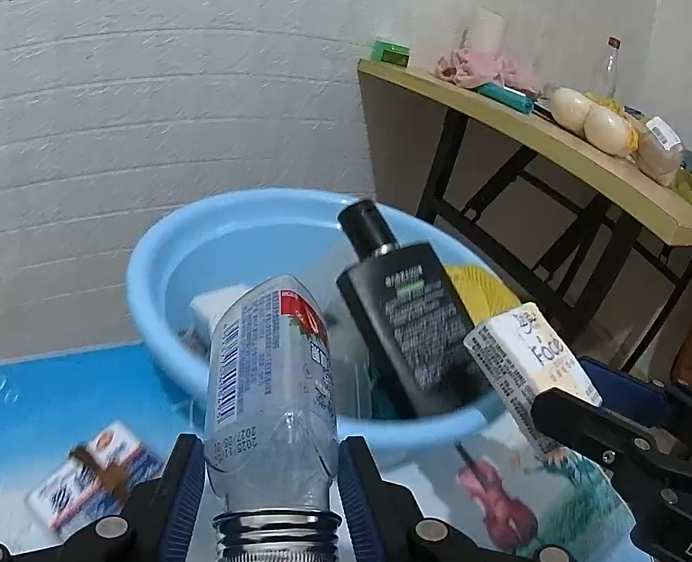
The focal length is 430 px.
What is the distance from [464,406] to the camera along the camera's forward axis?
0.202 m

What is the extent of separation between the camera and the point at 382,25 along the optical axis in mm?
681

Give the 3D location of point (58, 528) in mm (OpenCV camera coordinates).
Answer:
(-138, 120, 147)

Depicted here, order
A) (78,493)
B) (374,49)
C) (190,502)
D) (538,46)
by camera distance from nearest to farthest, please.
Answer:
1. (190,502)
2. (78,493)
3. (374,49)
4. (538,46)

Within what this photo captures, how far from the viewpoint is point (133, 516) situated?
70 mm

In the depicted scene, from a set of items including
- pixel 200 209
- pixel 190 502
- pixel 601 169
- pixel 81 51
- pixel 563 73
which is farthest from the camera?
pixel 563 73

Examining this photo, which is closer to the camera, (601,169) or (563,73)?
(601,169)

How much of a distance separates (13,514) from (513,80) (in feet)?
2.894

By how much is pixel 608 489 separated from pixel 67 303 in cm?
85.6

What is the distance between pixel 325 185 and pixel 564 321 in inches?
19.87

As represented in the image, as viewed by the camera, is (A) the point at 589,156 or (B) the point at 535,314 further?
(A) the point at 589,156

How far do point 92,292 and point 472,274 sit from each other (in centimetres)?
68.9

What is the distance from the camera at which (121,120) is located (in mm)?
561

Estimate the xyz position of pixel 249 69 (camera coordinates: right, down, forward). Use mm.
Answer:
(-140, -349, 622)

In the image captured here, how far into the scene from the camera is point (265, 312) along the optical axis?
116mm

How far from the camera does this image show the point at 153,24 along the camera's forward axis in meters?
0.501

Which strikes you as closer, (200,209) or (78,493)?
(78,493)

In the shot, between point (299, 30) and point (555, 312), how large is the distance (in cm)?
60.3

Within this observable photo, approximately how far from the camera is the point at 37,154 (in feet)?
1.673

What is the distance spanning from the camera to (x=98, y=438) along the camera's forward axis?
0.631ft

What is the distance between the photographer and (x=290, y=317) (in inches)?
4.53

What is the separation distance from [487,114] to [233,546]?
0.547 meters

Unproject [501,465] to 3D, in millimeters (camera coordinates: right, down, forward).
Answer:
(122, 131, 284)
